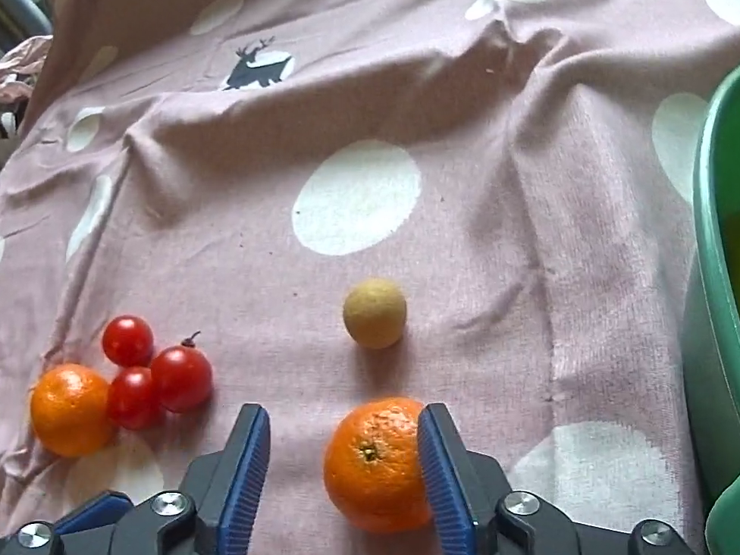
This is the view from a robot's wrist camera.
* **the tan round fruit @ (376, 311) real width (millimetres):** 24
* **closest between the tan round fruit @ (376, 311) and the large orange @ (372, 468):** large orange
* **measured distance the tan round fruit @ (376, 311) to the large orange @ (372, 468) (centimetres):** 6.4
